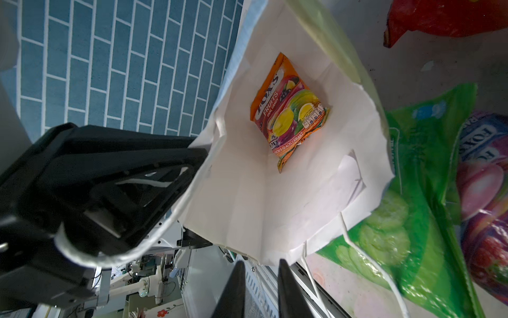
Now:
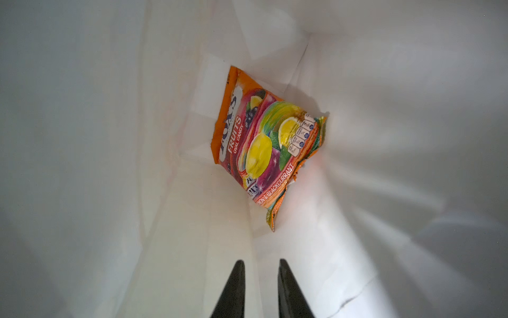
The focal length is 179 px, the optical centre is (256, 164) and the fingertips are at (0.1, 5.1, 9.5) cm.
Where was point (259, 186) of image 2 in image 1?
[279, 141]
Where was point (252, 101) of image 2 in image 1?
[288, 84]
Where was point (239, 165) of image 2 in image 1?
[268, 125]
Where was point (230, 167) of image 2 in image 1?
[261, 125]
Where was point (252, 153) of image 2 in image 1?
[279, 119]
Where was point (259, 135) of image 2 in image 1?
[287, 109]
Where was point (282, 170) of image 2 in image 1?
[295, 134]
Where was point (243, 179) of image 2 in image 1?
[269, 135]
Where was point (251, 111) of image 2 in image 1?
[286, 91]
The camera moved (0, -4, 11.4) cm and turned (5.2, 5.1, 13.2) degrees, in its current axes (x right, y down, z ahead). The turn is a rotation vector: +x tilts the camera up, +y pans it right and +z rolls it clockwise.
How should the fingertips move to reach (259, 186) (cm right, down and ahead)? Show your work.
Same point in image 1: (279, 141)
Lens distortion: small, but non-square pixels can throw off triangulation
Estimated depth ≈ 20.2 cm
Right of the camera ≈ 0.4 cm
Down from the camera ≈ 2.2 cm
From the fingertips = (right, down, depth) - fingertips = (0.4, 2.2, 20.2) - (0.1, 5.1, 9.5) = (0.3, -2.9, 10.7) cm
Would the fingertips close on that exact spot? no
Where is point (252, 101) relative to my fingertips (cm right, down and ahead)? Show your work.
Same point in image 1: (288, 84)
Lens distortion: small
Corrected for the turn = (288, 84) rotated by (-5.2, -5.1, -13.2) degrees = (255, 100)
Disparity in x = 255 - 252 = 3 px, too small to triangulate
Estimated depth ≈ 20.8 cm
Right of the camera ≈ -0.5 cm
Down from the camera ≈ -6.9 cm
From the fingertips = (right, down, depth) - fingertips = (-0.5, -6.9, 20.8) - (0.1, 5.1, 9.5) = (-0.6, -12.0, 11.3) cm
Would the fingertips close on that exact spot? no
